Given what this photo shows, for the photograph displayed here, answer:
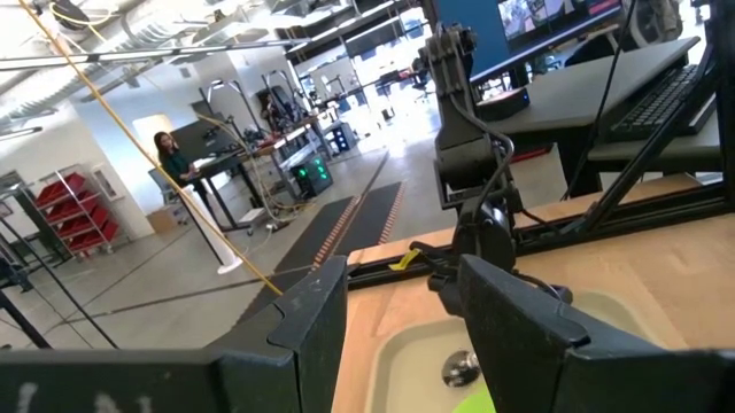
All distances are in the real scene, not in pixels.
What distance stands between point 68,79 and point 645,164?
5.87 metres

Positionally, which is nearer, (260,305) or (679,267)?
(679,267)

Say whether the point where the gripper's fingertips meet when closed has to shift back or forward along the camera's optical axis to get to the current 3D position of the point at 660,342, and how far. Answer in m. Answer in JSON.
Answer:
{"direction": "forward", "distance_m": 0.319}

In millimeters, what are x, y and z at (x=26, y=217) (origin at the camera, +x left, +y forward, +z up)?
(4594, 4919, -98)

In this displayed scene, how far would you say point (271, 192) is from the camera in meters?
4.65

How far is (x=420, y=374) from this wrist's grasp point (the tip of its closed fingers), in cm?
47.3

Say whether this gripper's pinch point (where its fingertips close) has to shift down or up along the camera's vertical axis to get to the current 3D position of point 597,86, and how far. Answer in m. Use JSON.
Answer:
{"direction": "up", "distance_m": 0.333}

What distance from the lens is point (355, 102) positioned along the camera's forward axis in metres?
5.38

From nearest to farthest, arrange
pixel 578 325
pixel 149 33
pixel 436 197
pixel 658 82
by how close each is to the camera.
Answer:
pixel 578 325 < pixel 658 82 < pixel 436 197 < pixel 149 33

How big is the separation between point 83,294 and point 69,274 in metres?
1.13

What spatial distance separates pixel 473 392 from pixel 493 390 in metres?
0.44

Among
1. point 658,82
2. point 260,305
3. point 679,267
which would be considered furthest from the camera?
point 260,305

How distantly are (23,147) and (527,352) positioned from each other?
21.992ft

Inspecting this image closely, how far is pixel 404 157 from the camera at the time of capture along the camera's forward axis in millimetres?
4753

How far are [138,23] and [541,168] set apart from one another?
4316 millimetres

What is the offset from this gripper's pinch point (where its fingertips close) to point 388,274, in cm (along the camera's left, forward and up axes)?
(-2.8, 66.3, -11.5)

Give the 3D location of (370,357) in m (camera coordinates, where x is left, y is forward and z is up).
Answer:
(0.000, 0.597, -0.237)

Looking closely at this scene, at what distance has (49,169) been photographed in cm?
498.5

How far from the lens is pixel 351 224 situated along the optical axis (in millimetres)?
3324

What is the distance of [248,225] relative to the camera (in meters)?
4.18

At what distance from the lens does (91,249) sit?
530.7cm

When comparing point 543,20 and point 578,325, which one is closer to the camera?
point 578,325

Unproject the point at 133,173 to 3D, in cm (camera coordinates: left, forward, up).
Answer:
(340.3, 530.2, 52.2)

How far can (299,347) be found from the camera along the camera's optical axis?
0.193 feet

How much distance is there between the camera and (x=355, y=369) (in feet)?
1.91

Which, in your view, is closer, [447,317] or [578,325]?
[578,325]

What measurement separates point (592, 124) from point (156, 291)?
12.876ft
